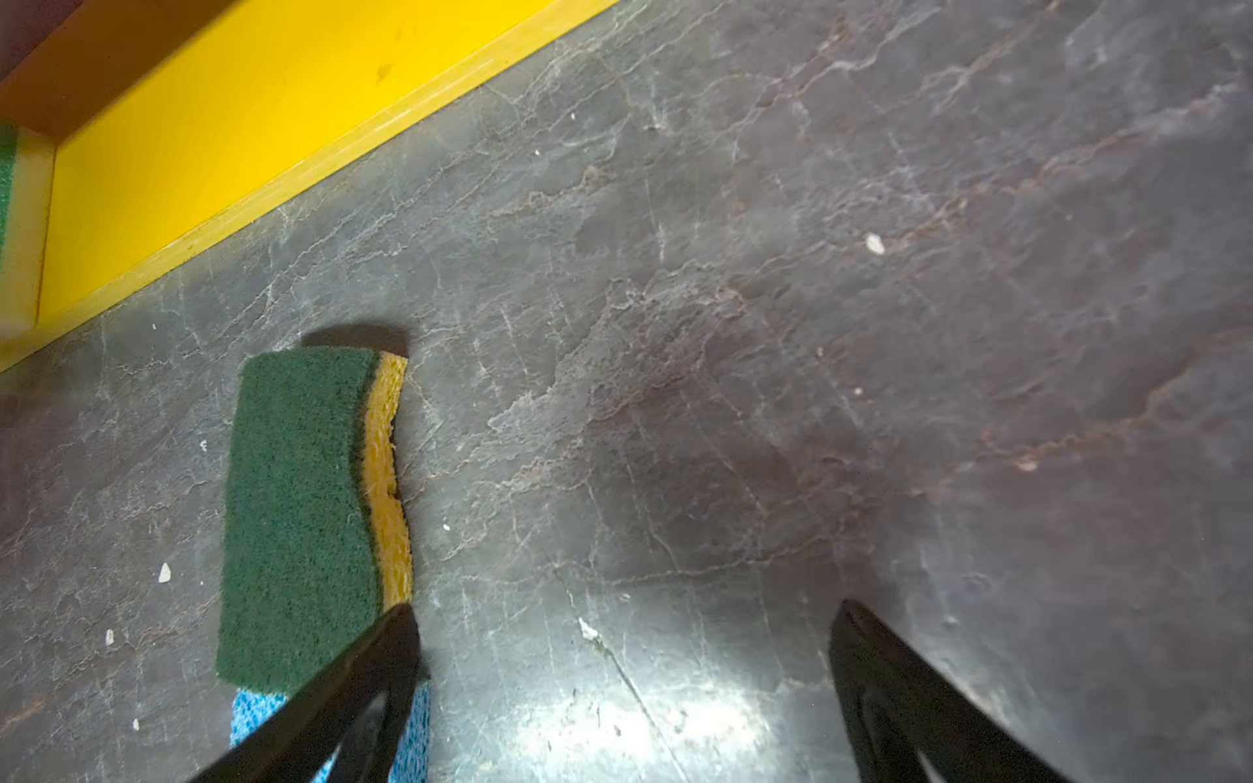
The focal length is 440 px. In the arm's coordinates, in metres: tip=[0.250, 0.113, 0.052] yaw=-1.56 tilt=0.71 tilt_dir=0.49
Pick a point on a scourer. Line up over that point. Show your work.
Scourer: at (315, 561)
Going straight down, the gripper lands at: (664, 579)
Gap right in the image ~ -0.113 m
Gap up in the image ~ 0.002 m
Image right, in the arm's axes = (cos(yaw), sin(yaw)) = (cos(-1.56), sin(-1.56)) = (0.011, -1.000)
Image up, in the arm's axes = (-sin(yaw), cos(yaw)) = (1.000, 0.011)
Move = gap right * image right + gap up * image up = -0.113 * (0.011, -1.000) + 0.002 * (1.000, 0.011) = (0.001, 0.113) m
New position = tip + move = (0.250, 0.113) + (0.001, 0.113) = (0.251, 0.226) m
Length of the move = sqrt(0.001**2 + 0.113**2) = 0.113 m
Lined up before the move (within 0.02 m)? 0.113 >= 0.02, so no
